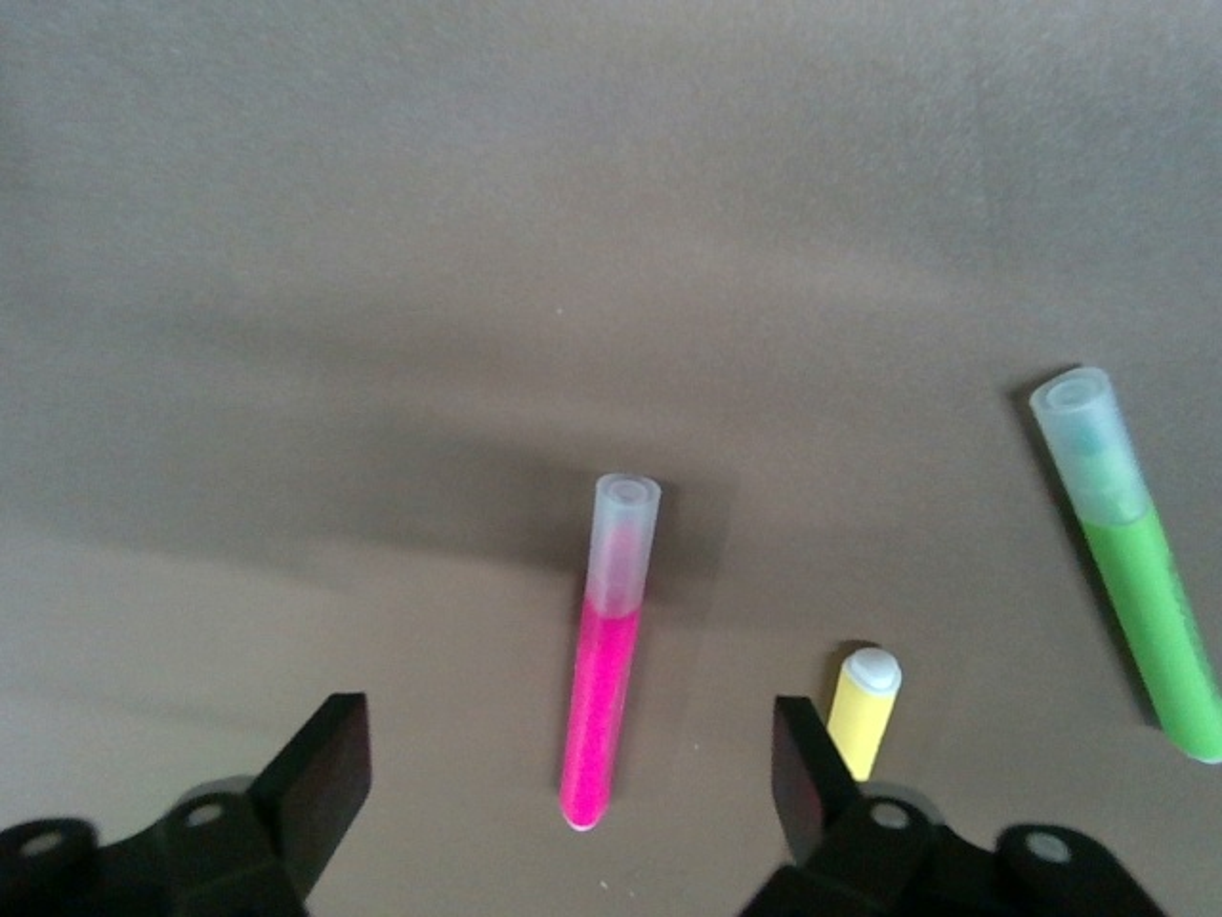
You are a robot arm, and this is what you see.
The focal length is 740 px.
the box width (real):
Not found.
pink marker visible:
True.
